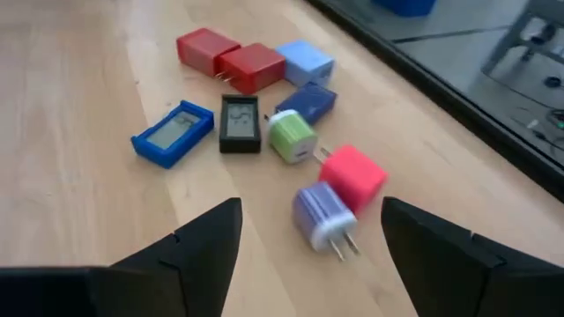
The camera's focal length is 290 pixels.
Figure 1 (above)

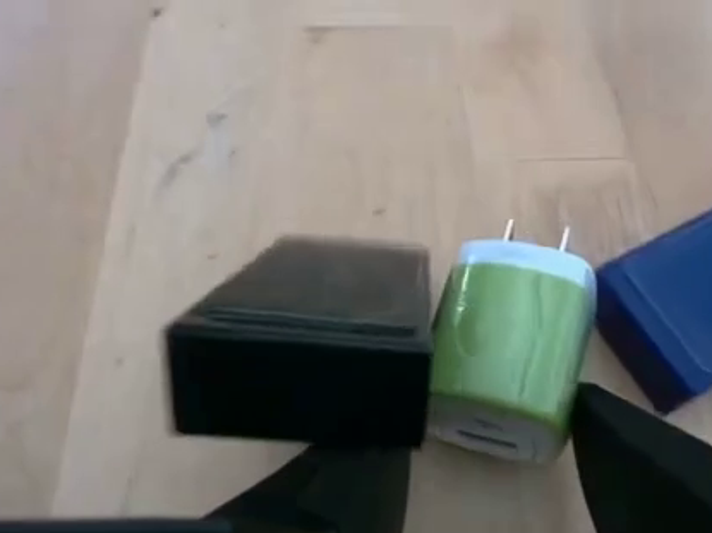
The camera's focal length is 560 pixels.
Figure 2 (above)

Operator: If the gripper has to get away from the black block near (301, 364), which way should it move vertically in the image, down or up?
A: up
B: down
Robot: B
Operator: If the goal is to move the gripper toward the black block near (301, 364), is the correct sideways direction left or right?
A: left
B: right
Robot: A
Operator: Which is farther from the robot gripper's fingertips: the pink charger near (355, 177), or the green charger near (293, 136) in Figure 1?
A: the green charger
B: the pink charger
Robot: A
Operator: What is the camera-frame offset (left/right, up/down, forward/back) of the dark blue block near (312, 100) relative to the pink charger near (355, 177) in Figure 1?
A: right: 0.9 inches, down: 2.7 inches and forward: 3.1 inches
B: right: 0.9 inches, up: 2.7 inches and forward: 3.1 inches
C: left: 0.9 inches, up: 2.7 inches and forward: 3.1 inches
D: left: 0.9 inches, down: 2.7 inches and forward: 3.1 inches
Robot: C
